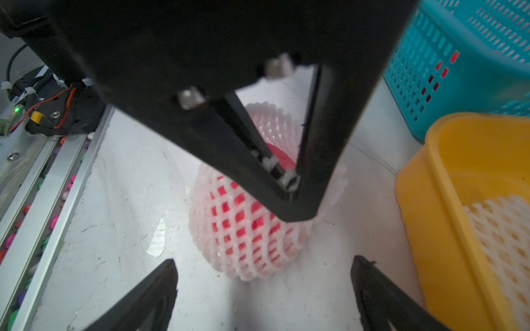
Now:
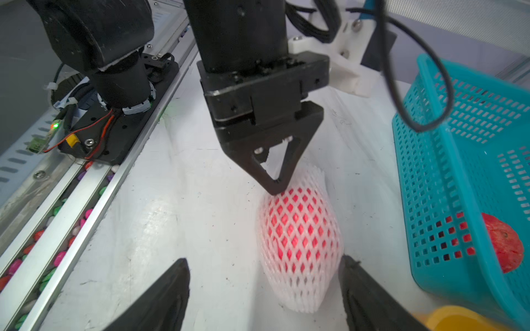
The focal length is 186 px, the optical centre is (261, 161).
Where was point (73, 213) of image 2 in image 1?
[58, 181]
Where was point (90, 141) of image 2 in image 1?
[56, 113]
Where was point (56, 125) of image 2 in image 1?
[17, 109]
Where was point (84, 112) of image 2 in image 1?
[46, 98]
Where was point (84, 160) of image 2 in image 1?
[57, 136]
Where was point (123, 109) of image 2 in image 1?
[83, 80]
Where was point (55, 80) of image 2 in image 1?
[7, 79]
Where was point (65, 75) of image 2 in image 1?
[18, 75]
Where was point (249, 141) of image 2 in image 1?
moved
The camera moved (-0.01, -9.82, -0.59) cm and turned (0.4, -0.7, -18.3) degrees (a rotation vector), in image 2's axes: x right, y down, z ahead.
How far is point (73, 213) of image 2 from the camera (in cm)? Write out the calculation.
Match in image 1: (58, 181)
Lens distortion: small
Corrected for the turn = (58, 181) rotated by (-0.4, 0.7, 18.3) degrees = (67, 118)
Parallax in y = 118 - 213 = -95 px
Pixels from centre = 118 - 161 = -43 px
Depth = (focal length · move down - pixels from centre · move ahead) / parallax = (186 · (-9.82) - (-43) · (-0.59)) / (-95) = (-1826.52 - 25.37) / (-95) = -1851.89 / (-95) = 19.5 cm
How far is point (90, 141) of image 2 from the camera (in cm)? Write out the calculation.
Match in image 1: (56, 113)
Lens distortion: small
Corrected for the turn = (56, 113) rotated by (-0.4, 0.7, 18.3) degrees = (86, 54)
Parallax in y = 54 - 141 = -87 px
Pixels from centre = 54 - 161 = -107 px
Depth = (focal length · move down - pixels from centre · move ahead) / parallax = (186 · (-9.82) - (-107) · (-0.59)) / (-87) = (-1826.52 - 63.13) / (-87) = -1889.65 / (-87) = 21.7 cm
